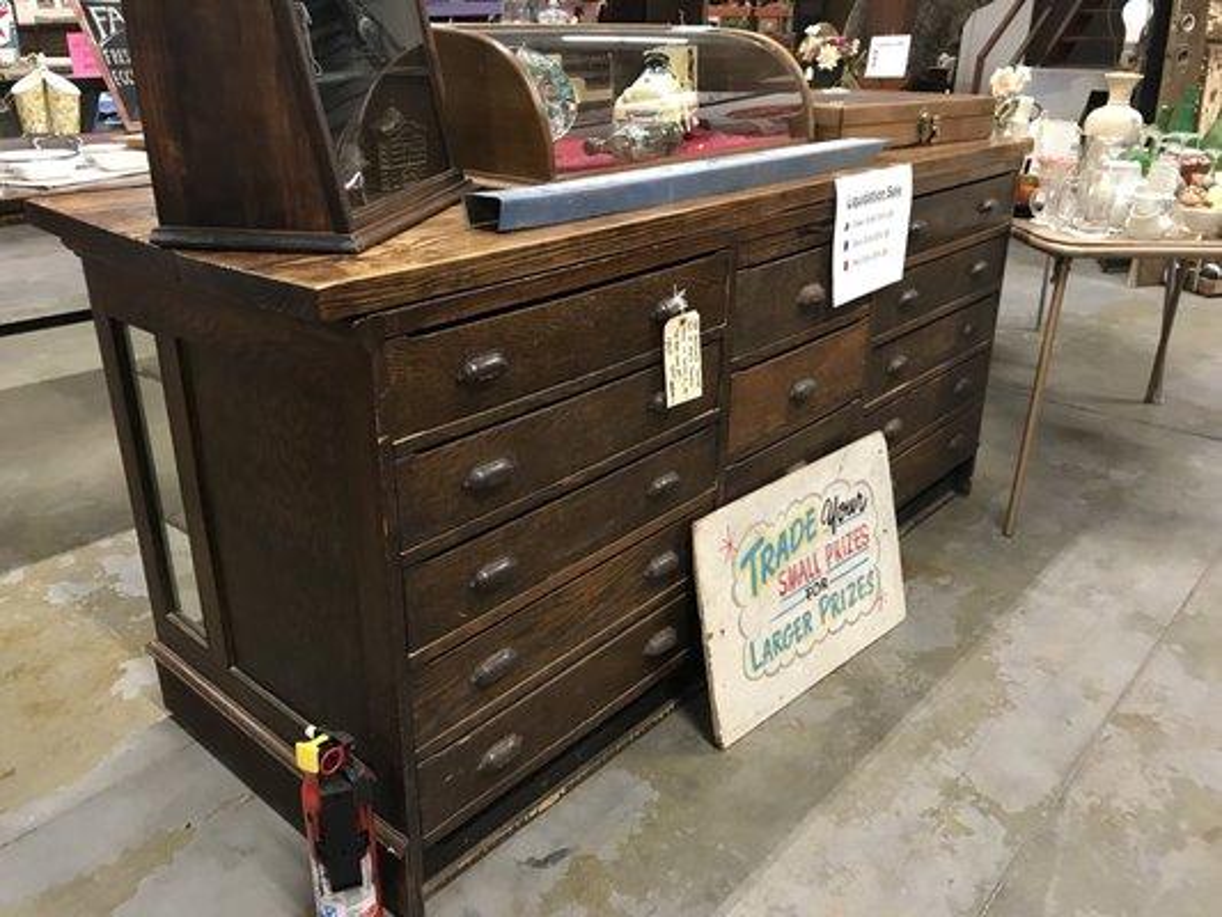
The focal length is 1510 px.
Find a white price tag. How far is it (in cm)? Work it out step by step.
Pixel: (870, 232)
Endpoints: (851, 301), (888, 168)
Apparent size = sqrt((888 - 851)^2 + (301 - 168)^2) = 138 px
True size ≈ 28.7 cm
Depth = focal length * true size / apparent size = 1510 * 28.7 / 138 = 314.0 cm
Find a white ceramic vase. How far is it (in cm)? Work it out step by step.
Pixel: (1117, 113)
Endpoints: (1108, 140), (1126, 72)
Apparent size = sqrt((1126 - 1108)^2 + (140 - 72)^2) = 70 px
True size ≈ 17.6 cm
Depth = focal length * true size / apparent size = 1510 * 17.6 / 70 = 379.7 cm
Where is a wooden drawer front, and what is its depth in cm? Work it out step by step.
Pixel: (542, 347)
Endpoints: (386, 402), (725, 283)
Apparent size = sqrt((725 - 386)^2 + (402 - 283)^2) = 359 px
True size ≈ 58.2 cm
Depth = focal length * true size / apparent size = 1510 * 58.2 / 359 = 244.8 cm
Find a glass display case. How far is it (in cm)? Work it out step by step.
Pixel: (613, 95)
Endpoints: (448, 99), (805, 95)
Apparent size = sqrt((805 - 448)^2 + (99 - 95)^2) = 357 px
True size ≈ 71.2 cm
Depth = focal length * true size / apparent size = 1510 * 71.2 / 357 = 301.2 cm
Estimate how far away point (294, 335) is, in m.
2.321
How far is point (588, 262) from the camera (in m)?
2.476
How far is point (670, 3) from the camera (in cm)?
432.8
